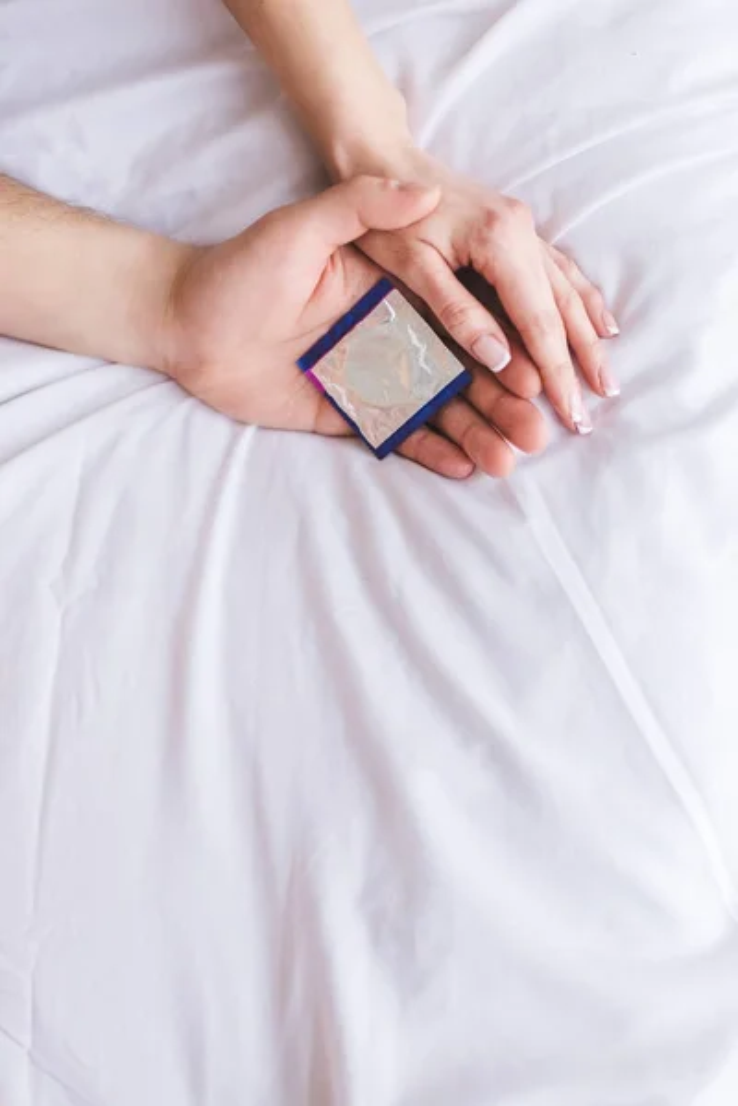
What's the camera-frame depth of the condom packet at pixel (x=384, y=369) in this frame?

30.6 in

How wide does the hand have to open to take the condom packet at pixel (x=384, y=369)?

2.2 in

